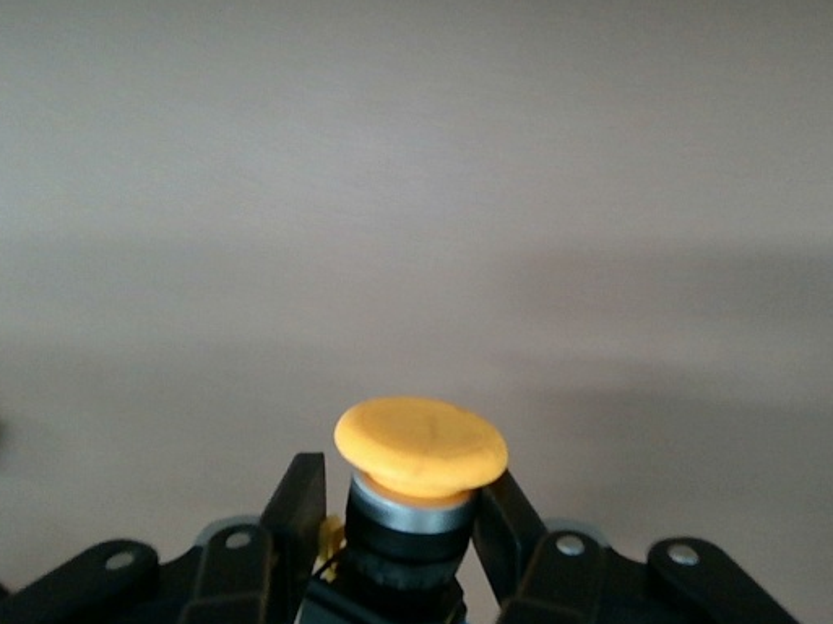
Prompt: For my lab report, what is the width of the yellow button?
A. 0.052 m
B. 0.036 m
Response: B

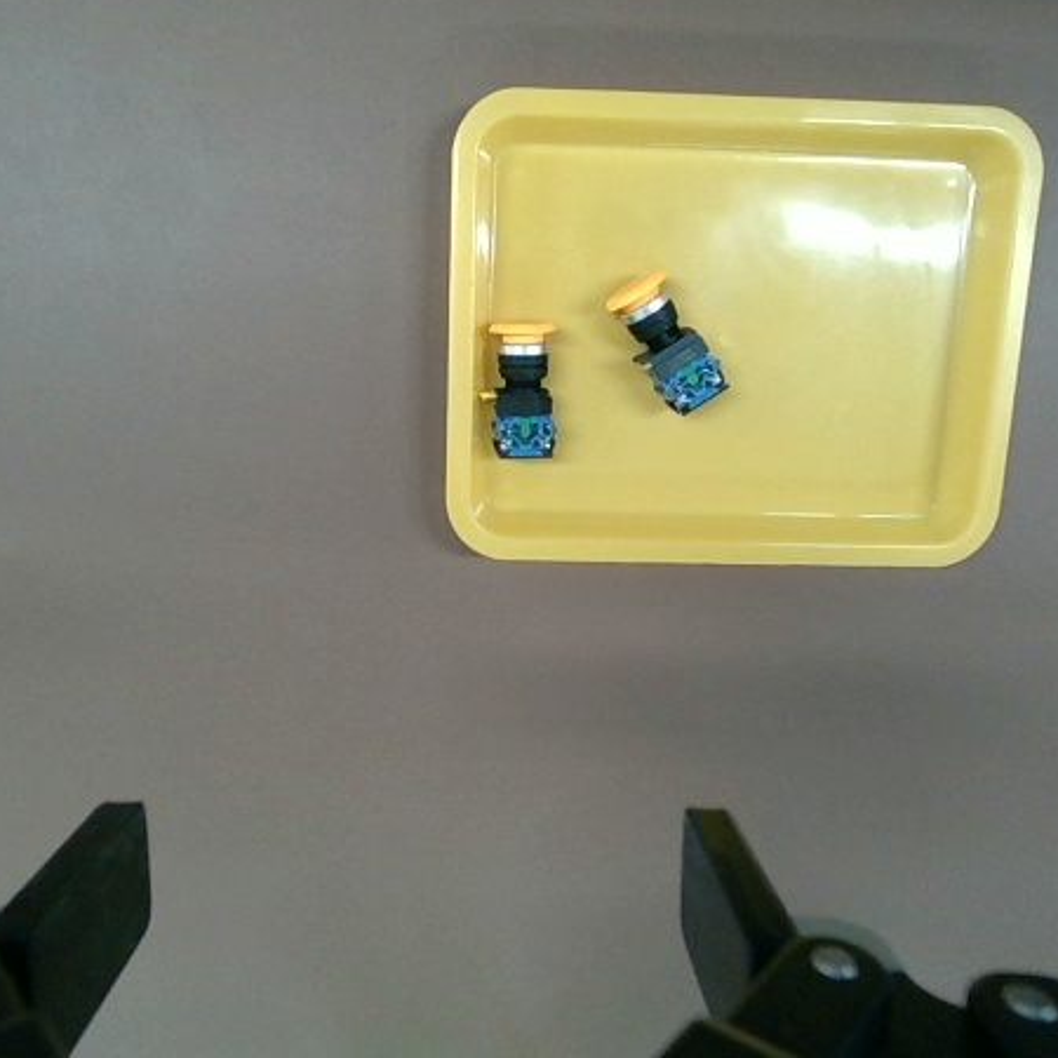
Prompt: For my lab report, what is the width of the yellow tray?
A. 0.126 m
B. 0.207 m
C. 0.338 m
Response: C

